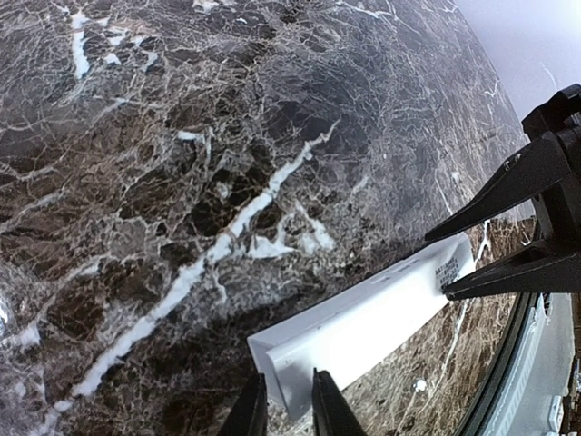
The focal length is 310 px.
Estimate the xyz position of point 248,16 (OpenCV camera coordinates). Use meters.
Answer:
(-0.019, -0.113, 0.148)

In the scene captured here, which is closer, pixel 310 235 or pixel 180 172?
pixel 180 172

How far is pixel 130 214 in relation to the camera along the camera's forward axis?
0.100 m

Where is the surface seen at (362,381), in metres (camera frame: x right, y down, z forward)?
(0.040, 0.081, 0.138)

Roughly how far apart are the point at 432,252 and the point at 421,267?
2.7 cm

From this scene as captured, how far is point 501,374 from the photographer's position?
234 millimetres

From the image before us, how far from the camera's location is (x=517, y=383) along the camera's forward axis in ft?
0.833

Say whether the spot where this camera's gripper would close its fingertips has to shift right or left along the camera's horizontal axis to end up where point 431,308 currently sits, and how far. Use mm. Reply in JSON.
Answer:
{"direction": "right", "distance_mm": 70}

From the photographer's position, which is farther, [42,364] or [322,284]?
[322,284]

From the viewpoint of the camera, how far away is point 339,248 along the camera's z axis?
147 mm

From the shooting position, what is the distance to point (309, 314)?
4.63 inches

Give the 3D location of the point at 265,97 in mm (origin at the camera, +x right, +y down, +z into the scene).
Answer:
(-8, -58, 142)

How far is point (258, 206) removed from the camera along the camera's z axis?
0.128 meters

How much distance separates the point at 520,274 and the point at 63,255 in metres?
0.181

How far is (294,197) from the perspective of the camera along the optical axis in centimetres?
13.8

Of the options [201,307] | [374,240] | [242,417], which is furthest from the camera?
[374,240]

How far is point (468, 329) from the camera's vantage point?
20.4 centimetres

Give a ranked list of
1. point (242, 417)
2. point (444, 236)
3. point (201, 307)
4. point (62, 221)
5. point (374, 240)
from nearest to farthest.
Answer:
point (242, 417) → point (62, 221) → point (201, 307) → point (444, 236) → point (374, 240)

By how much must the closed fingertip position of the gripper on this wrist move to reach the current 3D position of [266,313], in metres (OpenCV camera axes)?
(-0.009, -0.017, 0.027)

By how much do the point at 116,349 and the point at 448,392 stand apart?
0.211 meters

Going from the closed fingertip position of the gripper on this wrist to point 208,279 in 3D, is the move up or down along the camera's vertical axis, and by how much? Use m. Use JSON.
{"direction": "up", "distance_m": 0.032}

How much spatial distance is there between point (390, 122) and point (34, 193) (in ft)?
0.659

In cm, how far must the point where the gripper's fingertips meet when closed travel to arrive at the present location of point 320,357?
1.4

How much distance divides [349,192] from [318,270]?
46 millimetres

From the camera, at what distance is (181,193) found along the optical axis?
111 mm

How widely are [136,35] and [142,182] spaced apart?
7.0 cm

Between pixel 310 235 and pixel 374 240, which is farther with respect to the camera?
pixel 374 240
